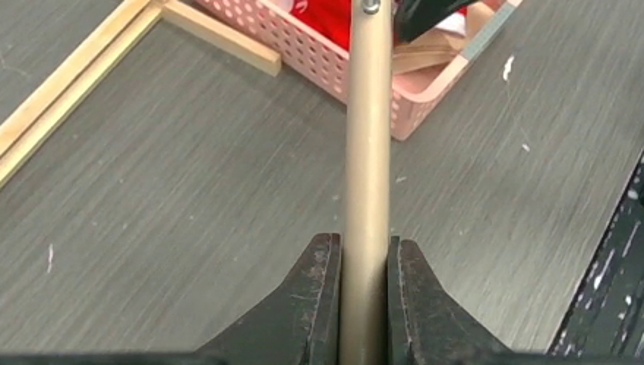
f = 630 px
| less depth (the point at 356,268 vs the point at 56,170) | The point at 356,268. |
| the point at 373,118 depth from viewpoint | 14.0 centimeters. |
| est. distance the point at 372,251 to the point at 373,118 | 3.1 centimeters. |
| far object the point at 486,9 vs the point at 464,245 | The point at 486,9. |
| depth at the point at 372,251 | 12.8 centimeters. |
